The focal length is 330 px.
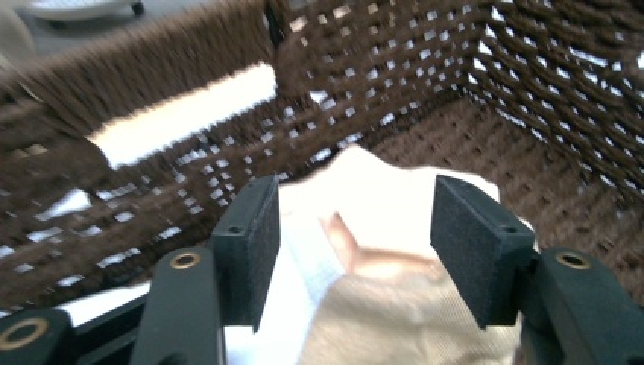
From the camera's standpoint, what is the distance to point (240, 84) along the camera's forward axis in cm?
13.9

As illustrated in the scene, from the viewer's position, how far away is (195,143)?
144 millimetres

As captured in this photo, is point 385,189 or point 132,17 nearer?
point 385,189

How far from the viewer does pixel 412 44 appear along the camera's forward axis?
0.599ft

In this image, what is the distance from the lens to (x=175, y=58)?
0.12 metres

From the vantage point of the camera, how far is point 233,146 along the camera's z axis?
0.511 feet

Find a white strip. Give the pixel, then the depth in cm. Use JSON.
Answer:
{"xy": [304, 251], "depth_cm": 15.6}

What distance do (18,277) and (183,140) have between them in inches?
3.53

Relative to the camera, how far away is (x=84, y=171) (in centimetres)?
12.5

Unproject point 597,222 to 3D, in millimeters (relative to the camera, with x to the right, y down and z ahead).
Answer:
(152, 22, 181)

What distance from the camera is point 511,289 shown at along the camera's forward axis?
0.240 feet

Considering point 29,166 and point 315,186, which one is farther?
point 315,186

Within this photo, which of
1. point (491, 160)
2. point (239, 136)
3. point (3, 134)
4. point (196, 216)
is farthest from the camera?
point (491, 160)

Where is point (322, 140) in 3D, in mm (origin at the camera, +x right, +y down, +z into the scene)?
(0, -24, 189)

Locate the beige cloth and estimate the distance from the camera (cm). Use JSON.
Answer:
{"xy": [394, 303], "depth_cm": 12.4}

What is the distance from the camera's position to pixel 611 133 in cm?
17.6

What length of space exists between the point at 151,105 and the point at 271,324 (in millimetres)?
103

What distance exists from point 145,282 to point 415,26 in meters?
0.19

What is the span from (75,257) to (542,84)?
26.3cm
